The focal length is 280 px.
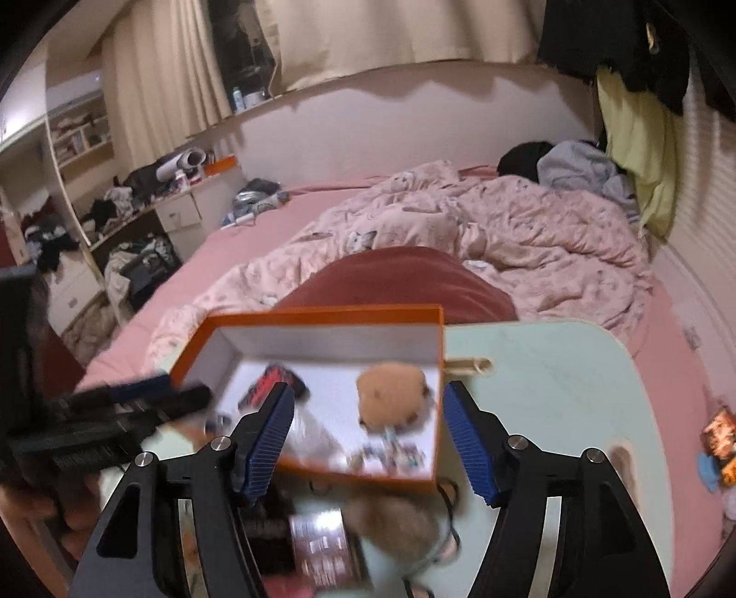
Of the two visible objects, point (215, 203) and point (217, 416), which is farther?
point (215, 203)

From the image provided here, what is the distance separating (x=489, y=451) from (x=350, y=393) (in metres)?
0.189

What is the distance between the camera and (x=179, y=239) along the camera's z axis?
52.57 inches

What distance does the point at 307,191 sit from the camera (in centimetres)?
139.4

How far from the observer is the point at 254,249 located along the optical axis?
98.4 cm

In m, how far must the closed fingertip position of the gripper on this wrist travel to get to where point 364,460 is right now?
0.103

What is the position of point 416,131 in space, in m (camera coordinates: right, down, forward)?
(0.213, -0.817, 1.098)

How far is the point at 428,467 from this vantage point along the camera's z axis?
0.183 metres

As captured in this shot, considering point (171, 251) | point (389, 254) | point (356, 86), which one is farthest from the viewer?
point (171, 251)

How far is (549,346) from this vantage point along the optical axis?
235 mm

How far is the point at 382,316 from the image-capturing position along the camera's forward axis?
230 millimetres

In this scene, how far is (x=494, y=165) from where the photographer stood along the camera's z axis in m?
1.045

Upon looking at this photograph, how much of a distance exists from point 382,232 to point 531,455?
49.8 centimetres

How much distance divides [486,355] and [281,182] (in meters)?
1.502

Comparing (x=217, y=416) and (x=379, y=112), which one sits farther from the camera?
(x=379, y=112)

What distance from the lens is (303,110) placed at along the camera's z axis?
112.8 centimetres

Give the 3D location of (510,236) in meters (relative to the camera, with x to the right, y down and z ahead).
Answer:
(0.364, -0.192, 0.657)

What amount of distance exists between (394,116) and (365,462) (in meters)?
1.341

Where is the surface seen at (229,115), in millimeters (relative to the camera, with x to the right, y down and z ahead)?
(-746, -1032, 1104)

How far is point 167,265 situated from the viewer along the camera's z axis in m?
1.400

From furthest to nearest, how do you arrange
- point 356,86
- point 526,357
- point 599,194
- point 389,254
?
point 356,86
point 599,194
point 389,254
point 526,357

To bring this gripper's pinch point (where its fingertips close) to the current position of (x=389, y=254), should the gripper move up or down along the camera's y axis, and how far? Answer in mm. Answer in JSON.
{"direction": "up", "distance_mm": 114}

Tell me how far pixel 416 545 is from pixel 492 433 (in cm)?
12.2

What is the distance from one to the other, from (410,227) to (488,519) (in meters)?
0.480

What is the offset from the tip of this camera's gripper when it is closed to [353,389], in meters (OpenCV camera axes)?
(-0.016, 0.034, 0.121)

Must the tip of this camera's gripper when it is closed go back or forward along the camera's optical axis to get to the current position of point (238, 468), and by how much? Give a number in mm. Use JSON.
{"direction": "back", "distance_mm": 66}

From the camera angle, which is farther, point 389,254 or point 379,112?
point 379,112
